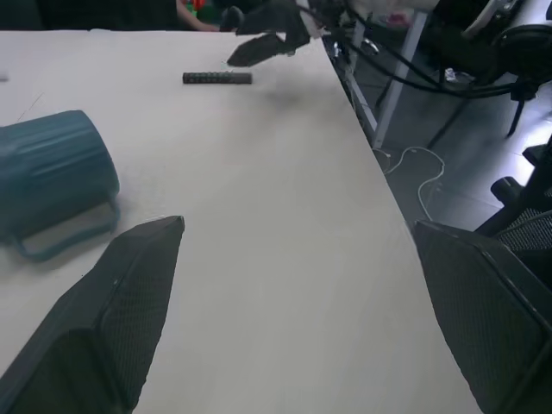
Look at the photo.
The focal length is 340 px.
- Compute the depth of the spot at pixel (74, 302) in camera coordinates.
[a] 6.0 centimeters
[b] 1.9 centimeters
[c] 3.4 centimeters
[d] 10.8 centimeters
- [a]
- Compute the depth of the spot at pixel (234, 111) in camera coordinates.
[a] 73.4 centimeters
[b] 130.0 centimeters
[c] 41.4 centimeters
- [c]
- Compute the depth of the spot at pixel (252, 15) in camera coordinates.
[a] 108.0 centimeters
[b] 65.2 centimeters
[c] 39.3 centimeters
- [c]
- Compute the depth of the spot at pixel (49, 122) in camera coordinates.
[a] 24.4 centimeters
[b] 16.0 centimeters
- [a]
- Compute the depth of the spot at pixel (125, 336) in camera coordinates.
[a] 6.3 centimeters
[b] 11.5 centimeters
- [a]
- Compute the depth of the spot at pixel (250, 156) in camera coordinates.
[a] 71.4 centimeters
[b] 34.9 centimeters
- [b]
